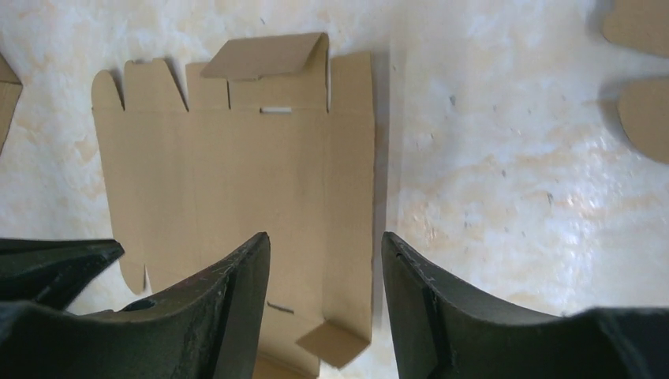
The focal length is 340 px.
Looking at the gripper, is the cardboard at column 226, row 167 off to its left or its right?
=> left
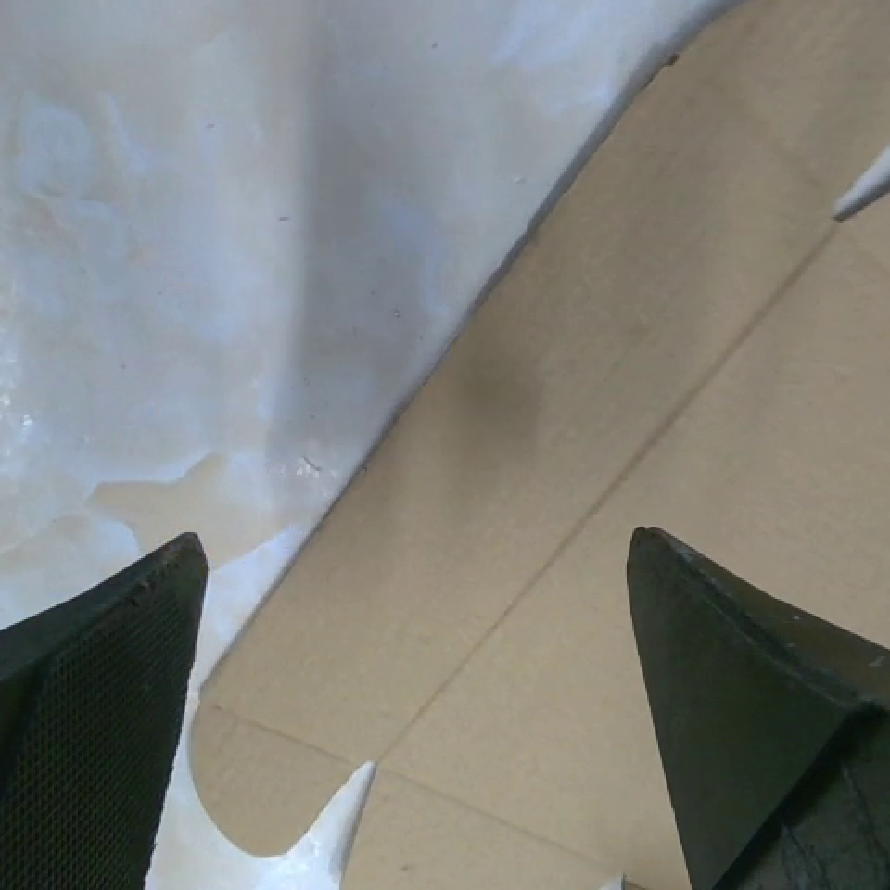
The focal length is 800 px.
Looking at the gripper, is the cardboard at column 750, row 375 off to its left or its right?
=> right
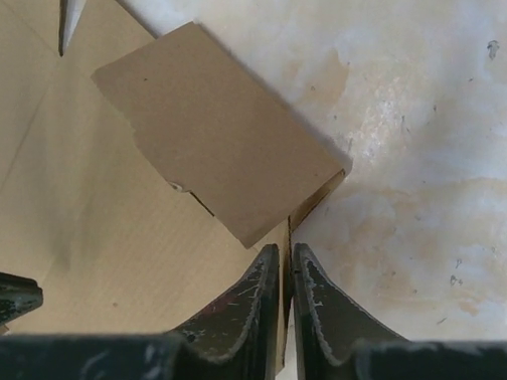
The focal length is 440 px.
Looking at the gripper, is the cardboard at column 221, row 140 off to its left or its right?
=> left
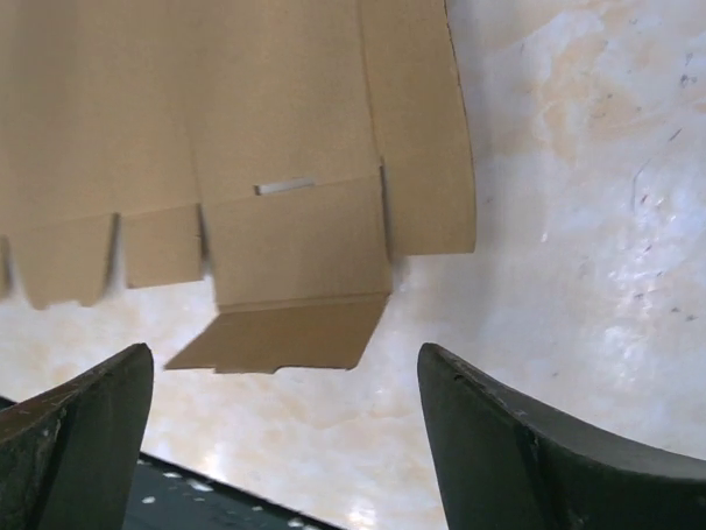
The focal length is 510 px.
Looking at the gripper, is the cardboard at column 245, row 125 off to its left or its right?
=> left
